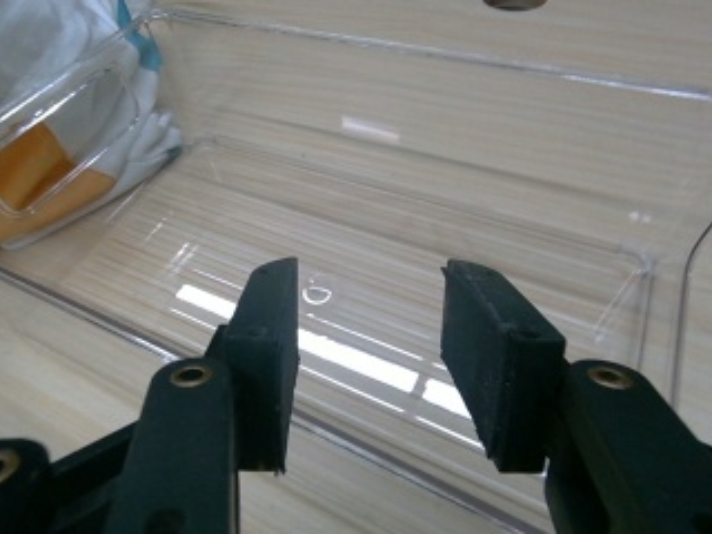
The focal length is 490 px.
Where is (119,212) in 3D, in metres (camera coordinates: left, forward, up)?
(0.130, 0.259, 0.030)

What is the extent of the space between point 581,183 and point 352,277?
129 millimetres

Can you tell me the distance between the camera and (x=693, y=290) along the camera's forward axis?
20.6 cm

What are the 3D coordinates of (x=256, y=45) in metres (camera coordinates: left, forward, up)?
(0.076, 0.366, 0.170)

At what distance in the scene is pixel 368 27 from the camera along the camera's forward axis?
1.222 ft

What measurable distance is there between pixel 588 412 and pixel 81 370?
20.3 cm

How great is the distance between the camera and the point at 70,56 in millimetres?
213

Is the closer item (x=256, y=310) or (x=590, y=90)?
(x=256, y=310)

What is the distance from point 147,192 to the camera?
0.268 m

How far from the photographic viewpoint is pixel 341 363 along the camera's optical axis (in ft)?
0.640

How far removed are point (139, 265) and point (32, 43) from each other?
0.350 ft

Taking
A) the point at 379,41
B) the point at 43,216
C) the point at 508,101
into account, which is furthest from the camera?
the point at 379,41

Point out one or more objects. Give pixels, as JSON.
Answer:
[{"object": "clear plastic bin", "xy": [595, 210]}]

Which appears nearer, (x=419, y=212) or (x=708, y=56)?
(x=419, y=212)

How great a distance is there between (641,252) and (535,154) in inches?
3.05

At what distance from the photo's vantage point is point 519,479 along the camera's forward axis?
0.163 m

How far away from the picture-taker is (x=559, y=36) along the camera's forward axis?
1.125ft

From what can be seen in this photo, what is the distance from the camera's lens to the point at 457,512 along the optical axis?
158 millimetres
